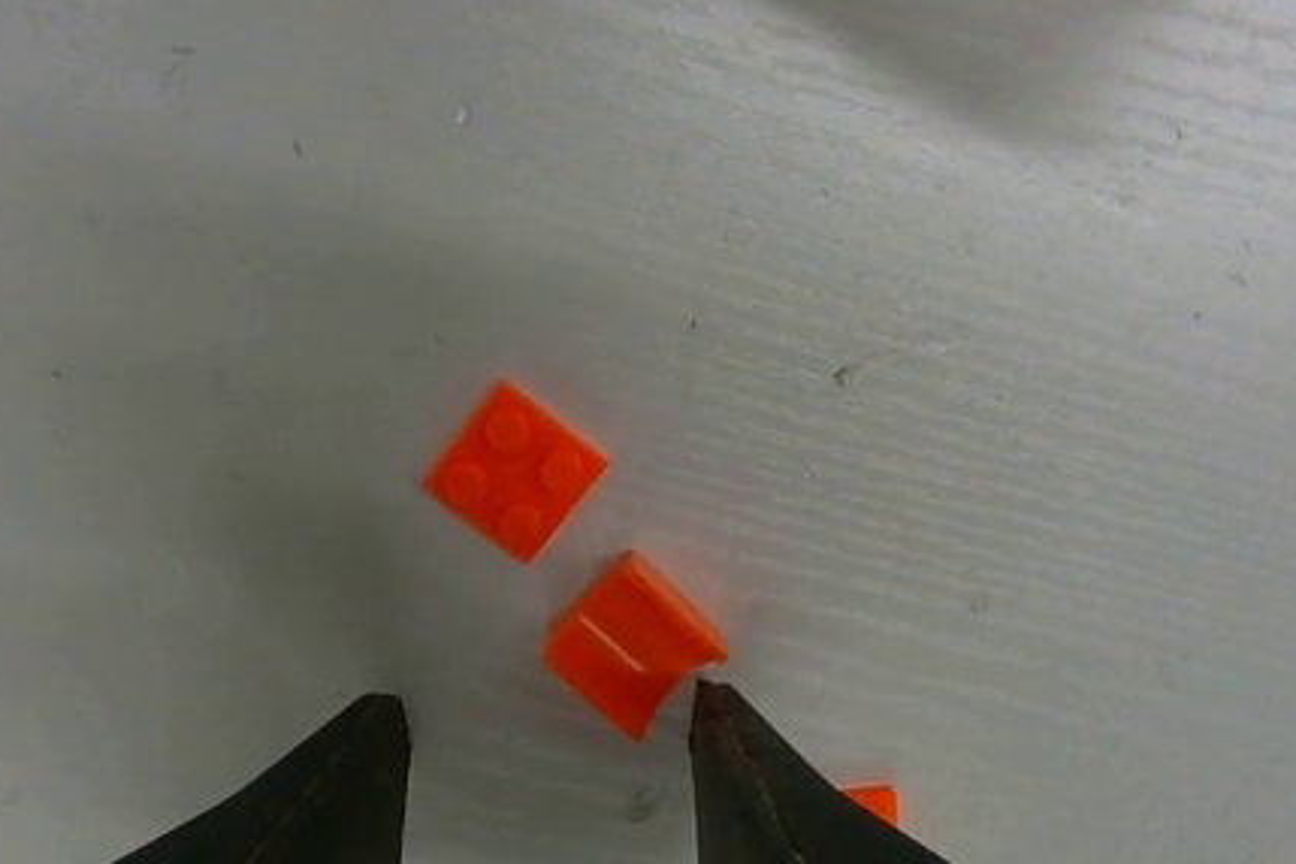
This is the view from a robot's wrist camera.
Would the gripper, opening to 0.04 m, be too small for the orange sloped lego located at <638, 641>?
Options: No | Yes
No
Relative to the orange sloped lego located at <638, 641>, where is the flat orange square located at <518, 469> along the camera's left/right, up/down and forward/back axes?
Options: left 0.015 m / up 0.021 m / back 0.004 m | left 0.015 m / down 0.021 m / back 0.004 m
left 0.015 m / up 0.021 m / back 0.004 m
